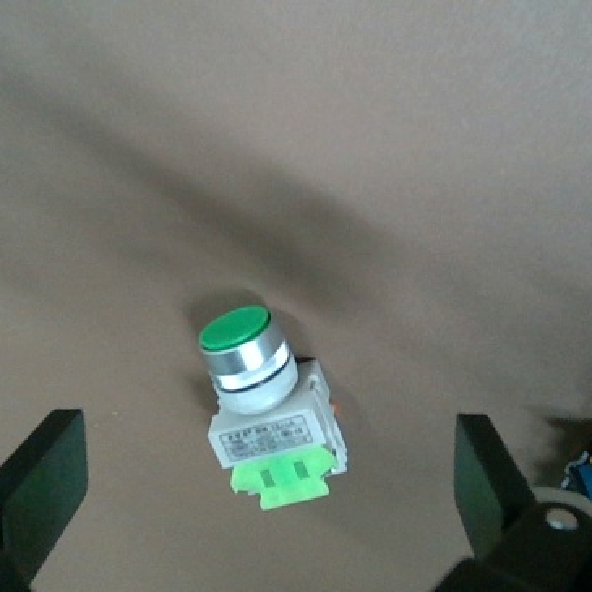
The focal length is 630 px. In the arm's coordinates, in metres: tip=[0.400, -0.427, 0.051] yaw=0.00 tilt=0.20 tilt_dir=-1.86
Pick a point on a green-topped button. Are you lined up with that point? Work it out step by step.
Green-topped button: pixel (235, 328)
Spot straight below the gripper: (285, 381)
Gap right in the picture ≈ -0.016 m
Gap up in the picture ≈ 0.016 m
Picture right, in the arm's axes = (cos(yaw), sin(yaw)) = (cos(0.00), sin(0.00)) = (1.000, 0.000)
Picture up, in the arm's axes = (-sin(yaw), cos(yaw)) = (0.000, 1.000)
Move = gap right × picture right + gap up × picture up = -0.016 × (1.000, 0.000) + 0.016 × (0.000, 1.000) = (-0.016, 0.016) m
Target = tip + move = (0.400, -0.427) + (-0.016, 0.016) = (0.384, -0.411) m
Length of the move = √((-0.016)² + 0.016²) = 0.023 m
Lined up (within 0.02 m)? 0.023 ≥ 0.02, so no
